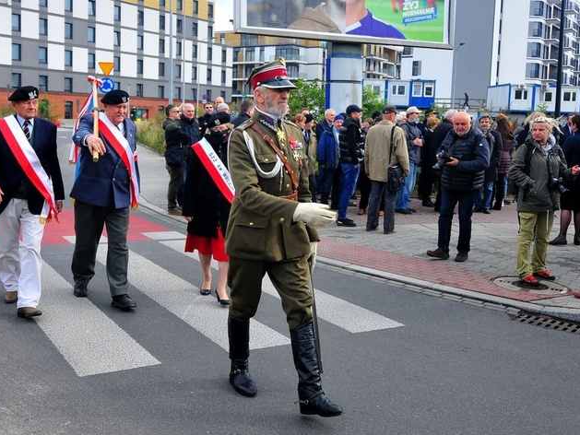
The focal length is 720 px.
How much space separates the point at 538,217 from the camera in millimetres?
8081

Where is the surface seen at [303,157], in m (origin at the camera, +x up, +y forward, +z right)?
(0.39, 4.60, 0.09)

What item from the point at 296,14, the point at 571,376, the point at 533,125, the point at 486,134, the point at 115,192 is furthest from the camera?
the point at 296,14

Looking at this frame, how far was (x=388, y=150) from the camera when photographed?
11.4 m

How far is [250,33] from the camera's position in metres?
18.0

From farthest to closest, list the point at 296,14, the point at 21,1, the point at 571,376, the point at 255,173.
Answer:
the point at 21,1 > the point at 296,14 > the point at 571,376 > the point at 255,173

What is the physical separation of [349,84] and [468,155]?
33.1 ft

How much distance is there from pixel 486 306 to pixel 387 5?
14392 millimetres

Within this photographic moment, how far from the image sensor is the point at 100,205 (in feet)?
21.8

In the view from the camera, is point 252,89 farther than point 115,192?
No

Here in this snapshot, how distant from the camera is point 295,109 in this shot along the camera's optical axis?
19468 millimetres

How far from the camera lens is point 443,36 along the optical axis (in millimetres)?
20605

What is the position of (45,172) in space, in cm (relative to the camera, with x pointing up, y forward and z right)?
(40, 648, -221)

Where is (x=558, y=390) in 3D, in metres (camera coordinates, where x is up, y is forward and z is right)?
(-1.18, 4.88, 1.83)

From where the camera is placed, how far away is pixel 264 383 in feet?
15.9

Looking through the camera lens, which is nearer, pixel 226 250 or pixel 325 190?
pixel 226 250

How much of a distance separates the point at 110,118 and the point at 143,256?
9.40ft

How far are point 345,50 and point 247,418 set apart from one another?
1627cm

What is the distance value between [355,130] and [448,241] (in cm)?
388

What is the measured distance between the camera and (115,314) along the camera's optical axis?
6484mm

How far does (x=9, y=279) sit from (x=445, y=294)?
4.41 m

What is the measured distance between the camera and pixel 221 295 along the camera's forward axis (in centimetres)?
692

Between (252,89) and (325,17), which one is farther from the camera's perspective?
(325,17)
